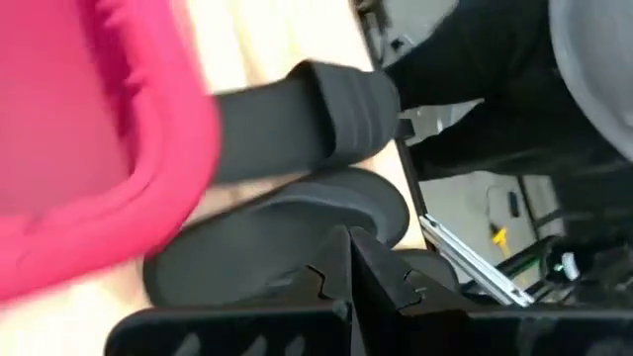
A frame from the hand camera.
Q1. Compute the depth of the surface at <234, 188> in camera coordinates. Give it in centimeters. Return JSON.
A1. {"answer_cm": 32.7}

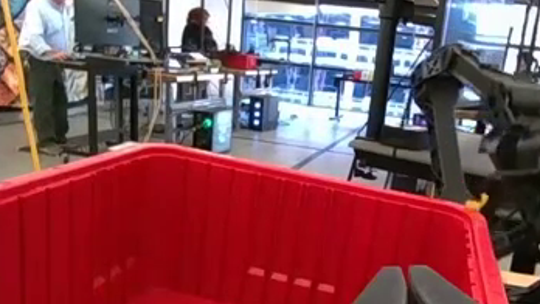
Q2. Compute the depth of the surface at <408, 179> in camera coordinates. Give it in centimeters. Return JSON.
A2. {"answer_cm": 135.5}

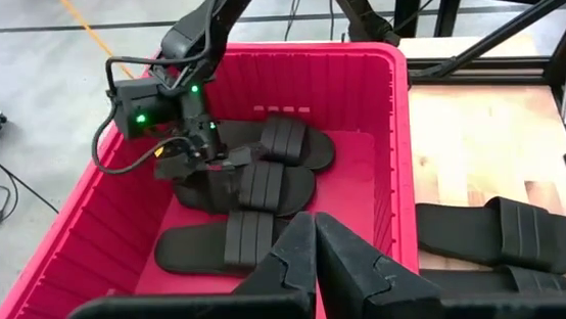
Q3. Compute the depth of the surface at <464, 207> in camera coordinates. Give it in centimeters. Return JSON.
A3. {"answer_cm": 55.2}

